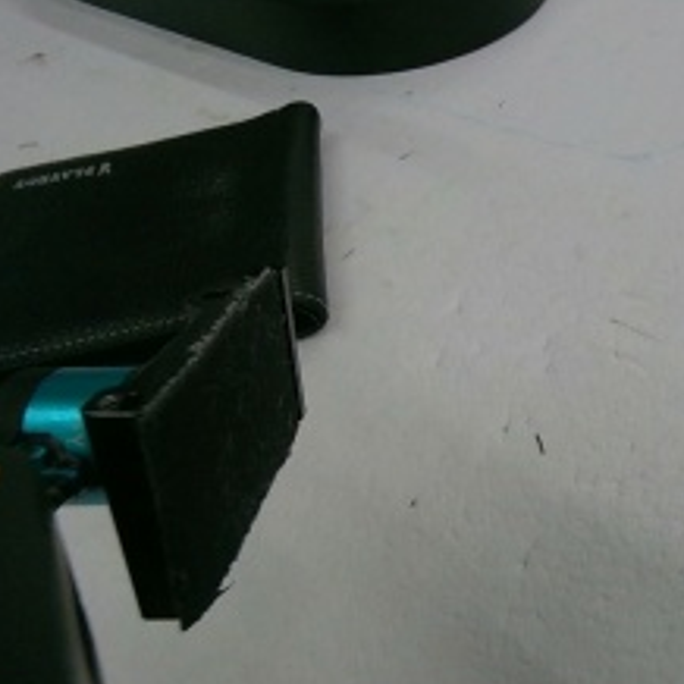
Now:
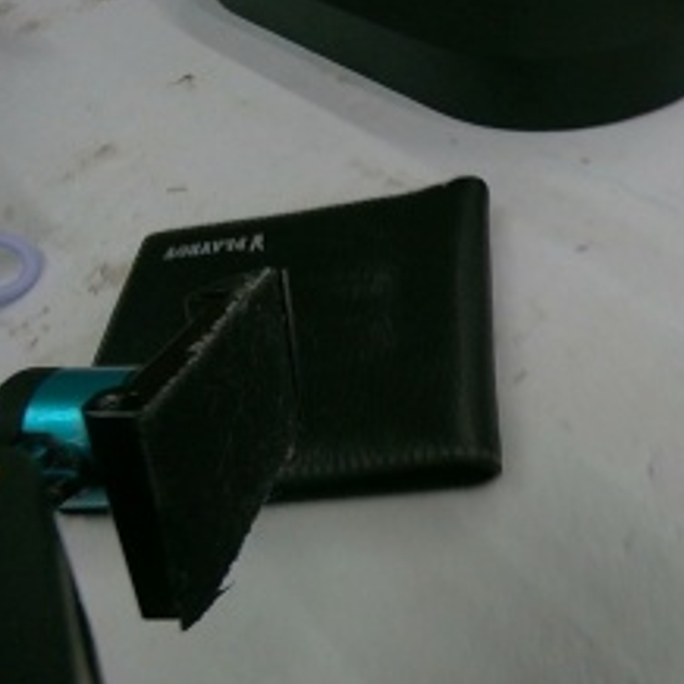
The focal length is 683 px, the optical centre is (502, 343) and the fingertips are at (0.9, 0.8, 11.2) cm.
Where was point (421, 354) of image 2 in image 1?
[255, 232]
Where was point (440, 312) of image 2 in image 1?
[272, 201]
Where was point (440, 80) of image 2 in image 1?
[282, 36]
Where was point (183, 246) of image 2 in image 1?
[32, 178]
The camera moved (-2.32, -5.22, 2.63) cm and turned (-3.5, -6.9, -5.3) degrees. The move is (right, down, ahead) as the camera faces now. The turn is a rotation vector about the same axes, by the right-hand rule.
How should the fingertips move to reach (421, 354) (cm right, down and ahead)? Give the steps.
Same point in image 1: (255, 232)
Lens distortion: small
Without the rotation = (255, 232) rotated by (3.5, 6.9, 5.3) degrees = (355, 175)
Disparity in y = 175 − 354 = -179 px
Pixels from centre = 175 − 343 = -168 px
Depth = (focal length × move down − pixels from centre × move ahead) ÷ disparity = (683 × (-5.22) − (-168) × 2.63) ÷ (-179) = (-3565.26 − (-441.84)) ÷ (-179) = -3123.42 ÷ (-179) = 17.4 cm
Right of the camera = (x − centre x) × depth ÷ focal length = (421 − 502) × 17.4 ÷ 683 = -2.1 cm
Down from the camera = (y − centre y) × depth ÷ focal length = (354 − 343) × 17.4 ÷ 683 = 0.3 cm
From the fingertips = (right, down, depth) − fingertips = (-2.1, 0.3, 17.4) − (0.9, 0.8, 11.2) = (-3.0, -0.5, 6.2) cm
Between the fingers? no
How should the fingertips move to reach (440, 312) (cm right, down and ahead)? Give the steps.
Same point in image 1: (272, 201)
Lens distortion: small
Without the rotation = (272, 201) rotated by (3.5, 6.9, 5.3) degrees = (373, 145)
Disparity in y = 145 − 312 = -167 px
Pixels from centre = 145 − 343 = -198 px
Depth = (focal length × move down − pixels from centre × move ahead) ÷ disparity = (683 × (-5.22) − (-198) × 2.63) ÷ (-167) = (-3565.26 − (-520.74)) ÷ (-167) = -3044.52 ÷ (-167) = 18.2 cm
Right of the camera = (x − centre x) × depth ÷ focal length = (440 − 502) × 18.2 ÷ 683 = -1.7 cm
Down from the camera = (y − centre y) × depth ÷ focal length = (312 − 343) × 18.2 ÷ 683 = -0.8 cm
From the fingertips = (right, down, depth) − fingertips = (-1.7, -0.8, 18.2) − (0.9, 0.8, 11.2) = (-2.6, -1.6, 7.0) cm
Between the fingers? no
